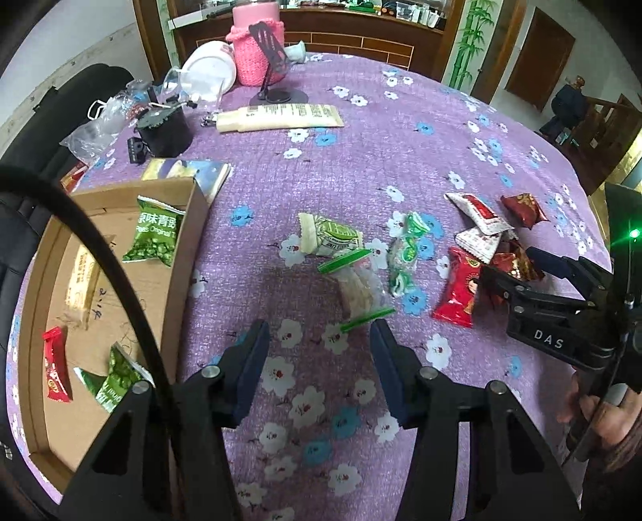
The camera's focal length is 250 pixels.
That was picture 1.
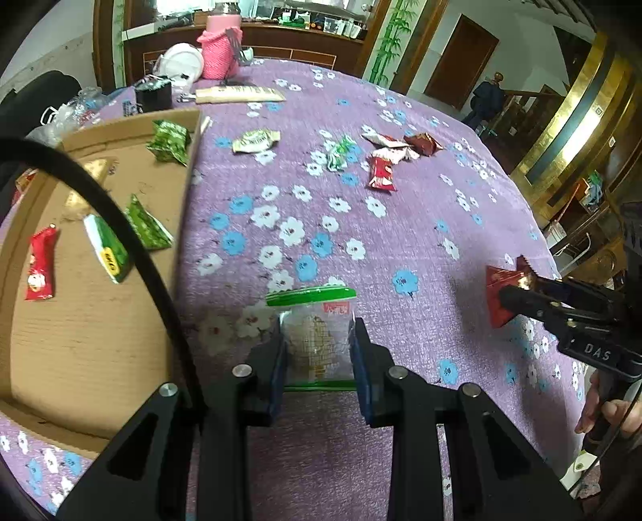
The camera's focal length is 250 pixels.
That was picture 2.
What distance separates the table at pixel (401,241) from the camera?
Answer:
220 millimeters.
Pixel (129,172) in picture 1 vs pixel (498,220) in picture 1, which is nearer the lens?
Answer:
Pixel (498,220) in picture 1.
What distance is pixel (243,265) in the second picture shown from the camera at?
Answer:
167 millimeters.
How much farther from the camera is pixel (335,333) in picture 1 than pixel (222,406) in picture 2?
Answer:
92 millimeters.
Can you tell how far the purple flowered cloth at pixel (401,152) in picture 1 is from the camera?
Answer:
234 millimeters.
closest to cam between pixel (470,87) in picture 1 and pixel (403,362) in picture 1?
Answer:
Pixel (403,362) in picture 1.
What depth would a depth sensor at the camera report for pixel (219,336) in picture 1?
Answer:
148 millimeters.
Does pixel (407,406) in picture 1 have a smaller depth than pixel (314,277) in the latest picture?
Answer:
Yes.
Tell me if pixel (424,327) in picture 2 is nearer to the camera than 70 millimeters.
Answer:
No.
